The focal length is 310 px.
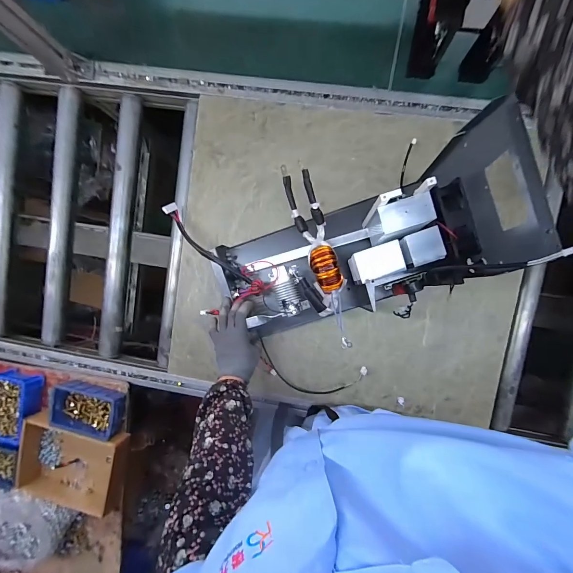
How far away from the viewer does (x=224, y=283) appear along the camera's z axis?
60.3cm

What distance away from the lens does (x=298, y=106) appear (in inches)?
25.64

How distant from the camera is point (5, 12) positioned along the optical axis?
571 mm

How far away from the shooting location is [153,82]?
70.0 cm

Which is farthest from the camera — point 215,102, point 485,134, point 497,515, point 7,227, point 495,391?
point 7,227

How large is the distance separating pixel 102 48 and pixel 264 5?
1.152 feet

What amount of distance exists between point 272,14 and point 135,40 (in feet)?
0.97

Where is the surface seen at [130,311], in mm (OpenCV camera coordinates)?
(-505, 86, 1003)

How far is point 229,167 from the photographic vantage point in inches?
26.23

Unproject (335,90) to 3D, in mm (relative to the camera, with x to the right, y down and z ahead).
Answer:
(99, -386, 648)

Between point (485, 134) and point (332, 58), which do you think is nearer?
point (485, 134)

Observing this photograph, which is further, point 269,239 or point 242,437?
point 269,239

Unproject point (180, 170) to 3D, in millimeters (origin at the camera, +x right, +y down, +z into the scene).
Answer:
(-231, -248, 701)

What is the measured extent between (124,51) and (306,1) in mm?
395

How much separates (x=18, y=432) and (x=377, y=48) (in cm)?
109.3

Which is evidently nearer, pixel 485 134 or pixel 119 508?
pixel 485 134

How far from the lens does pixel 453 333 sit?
0.61 meters

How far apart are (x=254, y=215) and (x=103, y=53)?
1.527ft

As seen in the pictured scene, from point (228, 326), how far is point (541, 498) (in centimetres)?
48.3

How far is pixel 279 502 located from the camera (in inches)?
9.32

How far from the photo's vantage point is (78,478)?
692 mm

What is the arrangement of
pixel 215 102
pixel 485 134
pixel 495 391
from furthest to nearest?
pixel 215 102 → pixel 495 391 → pixel 485 134

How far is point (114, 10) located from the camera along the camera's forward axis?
68.4cm
